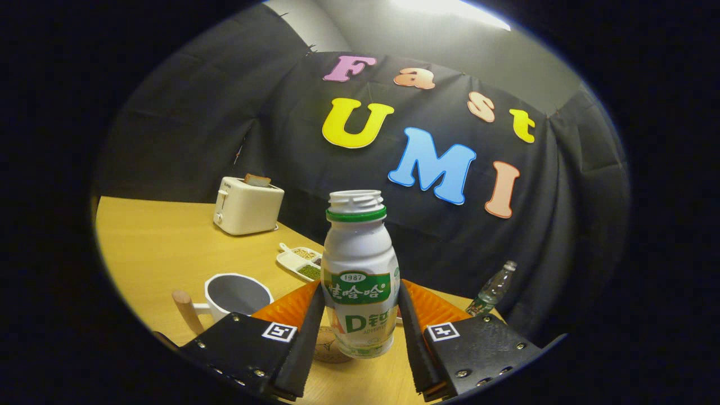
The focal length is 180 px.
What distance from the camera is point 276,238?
56.0 centimetres

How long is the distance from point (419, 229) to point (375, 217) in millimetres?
687

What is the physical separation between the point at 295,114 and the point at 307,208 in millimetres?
674

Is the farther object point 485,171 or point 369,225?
point 485,171

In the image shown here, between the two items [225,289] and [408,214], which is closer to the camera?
[225,289]

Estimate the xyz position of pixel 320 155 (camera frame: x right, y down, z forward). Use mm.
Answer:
(-220, -306, 857)

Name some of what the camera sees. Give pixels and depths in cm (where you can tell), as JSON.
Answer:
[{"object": "clear plastic water bottle", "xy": [493, 289]}, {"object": "cup", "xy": [237, 297], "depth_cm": 15.1}, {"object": "desk", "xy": [147, 253]}, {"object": "white divided dish", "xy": [297, 261], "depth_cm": 44.3}, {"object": "cream toaster", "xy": [247, 209], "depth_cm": 48.3}, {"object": "round brownish coaster", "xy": [328, 344]}]

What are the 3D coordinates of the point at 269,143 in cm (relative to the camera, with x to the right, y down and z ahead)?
(-58.5, -46.2, 95.3)

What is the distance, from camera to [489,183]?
693 millimetres

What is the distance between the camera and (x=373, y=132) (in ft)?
2.619

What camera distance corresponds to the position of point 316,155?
86.2 cm

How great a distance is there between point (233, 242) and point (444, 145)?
90.2 centimetres

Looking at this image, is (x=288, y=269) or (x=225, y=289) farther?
(x=288, y=269)

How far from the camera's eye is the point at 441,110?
729mm

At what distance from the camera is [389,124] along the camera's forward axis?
0.784m

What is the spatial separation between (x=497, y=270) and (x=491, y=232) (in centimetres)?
23.0

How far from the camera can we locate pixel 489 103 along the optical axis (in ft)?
2.206

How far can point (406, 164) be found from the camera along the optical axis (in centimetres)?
76.1
